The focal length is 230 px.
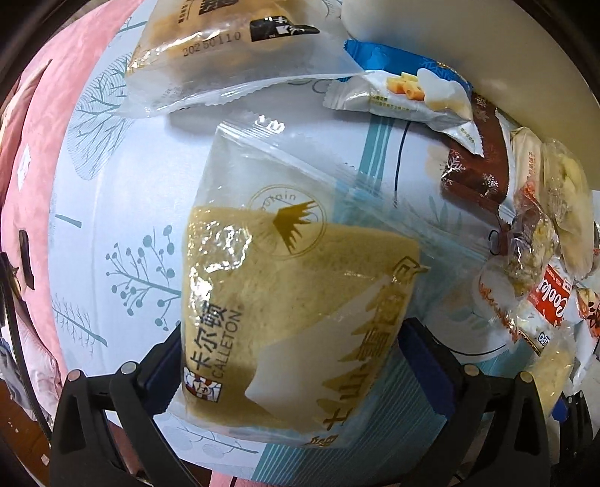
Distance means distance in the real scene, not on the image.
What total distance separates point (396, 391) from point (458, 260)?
0.07 metres

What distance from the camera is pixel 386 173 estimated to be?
81 mm

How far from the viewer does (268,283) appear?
0.212 ft

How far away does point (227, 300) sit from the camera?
0.208 feet

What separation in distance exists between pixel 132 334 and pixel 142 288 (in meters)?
0.03

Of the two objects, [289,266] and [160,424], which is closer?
[289,266]

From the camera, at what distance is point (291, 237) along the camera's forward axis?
0.214 feet

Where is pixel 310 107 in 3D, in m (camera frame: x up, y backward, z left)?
(0.059, -0.080, -0.005)

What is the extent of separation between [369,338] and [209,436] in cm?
12.1

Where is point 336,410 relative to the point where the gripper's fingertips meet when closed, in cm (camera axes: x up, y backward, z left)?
(-2.2, 6.2, -1.4)

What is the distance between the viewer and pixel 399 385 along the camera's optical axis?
9.3cm

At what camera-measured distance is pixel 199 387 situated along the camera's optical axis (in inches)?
2.54

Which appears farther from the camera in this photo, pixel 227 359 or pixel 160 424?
pixel 160 424

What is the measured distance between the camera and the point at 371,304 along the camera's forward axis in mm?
65

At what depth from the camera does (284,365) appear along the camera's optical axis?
65mm

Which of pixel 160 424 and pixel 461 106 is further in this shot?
pixel 160 424

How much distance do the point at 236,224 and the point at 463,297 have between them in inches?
4.04

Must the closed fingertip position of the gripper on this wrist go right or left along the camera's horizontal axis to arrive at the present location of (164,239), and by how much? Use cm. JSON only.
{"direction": "left", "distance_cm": 5.6}

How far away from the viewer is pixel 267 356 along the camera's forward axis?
0.212ft

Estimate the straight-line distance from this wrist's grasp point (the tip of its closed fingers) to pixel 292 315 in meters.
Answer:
0.07

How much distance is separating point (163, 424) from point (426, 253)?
7.14 inches

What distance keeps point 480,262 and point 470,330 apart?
36 millimetres

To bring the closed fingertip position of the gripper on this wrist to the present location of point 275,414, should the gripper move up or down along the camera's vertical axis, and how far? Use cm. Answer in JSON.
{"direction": "down", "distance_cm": 2.2}

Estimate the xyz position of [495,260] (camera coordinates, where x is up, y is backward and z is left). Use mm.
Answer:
(-4, -83, -98)

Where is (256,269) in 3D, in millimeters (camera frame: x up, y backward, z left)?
(-5, -64, 12)
